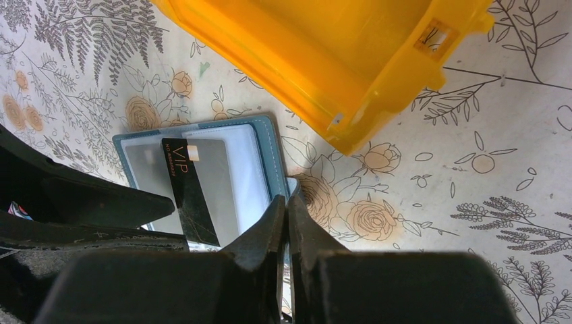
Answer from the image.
[request] which one closer to camera, the surface at 516,33 or the surface at 417,134? Answer in a sentence.
[reply] Of the surface at 516,33 and the surface at 417,134, the shallower in depth is the surface at 516,33.
[request] which one closer to camera, the surface at 443,182 or the surface at 164,138? Answer in a sentence.
[reply] Of the surface at 443,182 and the surface at 164,138, the shallower in depth is the surface at 443,182.
[request] which one closer to camera, the surface at 368,98 or the surface at 77,22? Answer in a sentence.
[reply] Of the surface at 368,98 and the surface at 77,22, the shallower in depth is the surface at 368,98.
